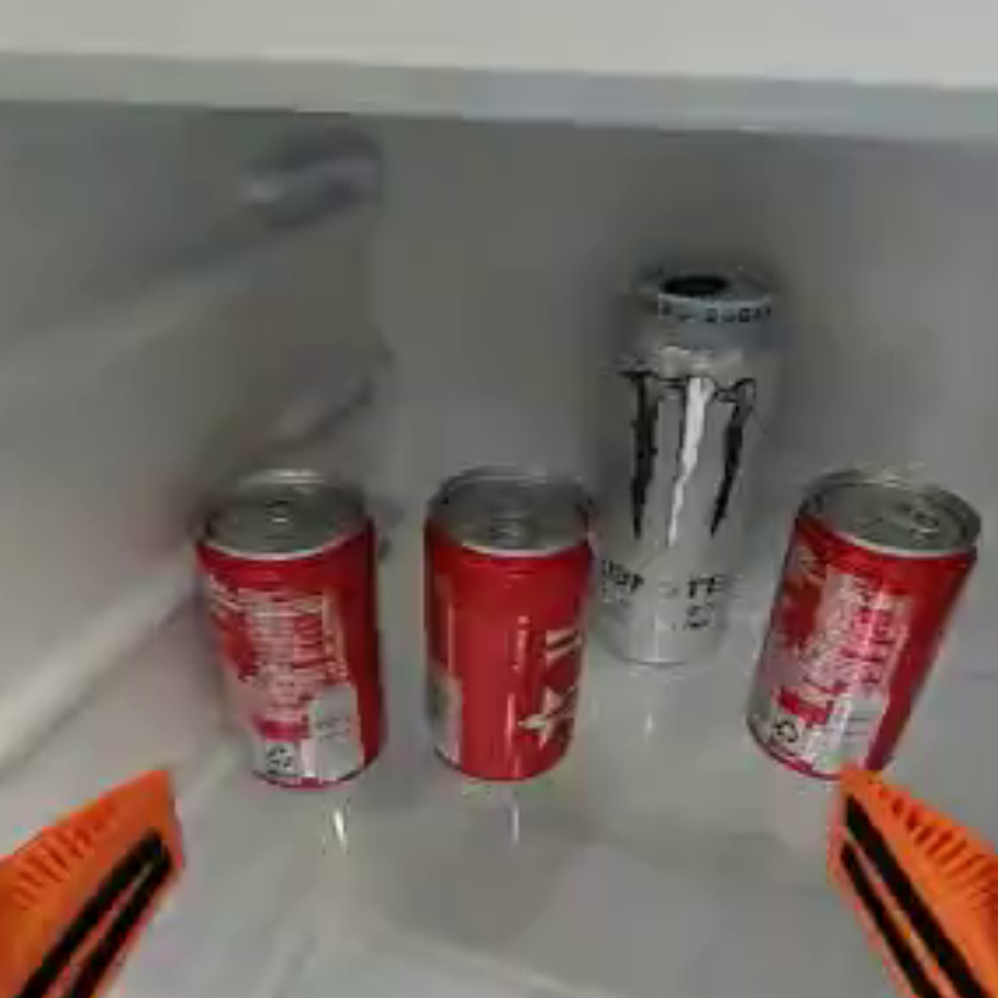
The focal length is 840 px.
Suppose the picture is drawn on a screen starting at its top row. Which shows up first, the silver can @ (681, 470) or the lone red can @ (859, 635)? the silver can
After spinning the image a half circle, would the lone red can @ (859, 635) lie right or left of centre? left
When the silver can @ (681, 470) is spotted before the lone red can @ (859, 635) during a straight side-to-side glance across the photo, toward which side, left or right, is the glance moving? right
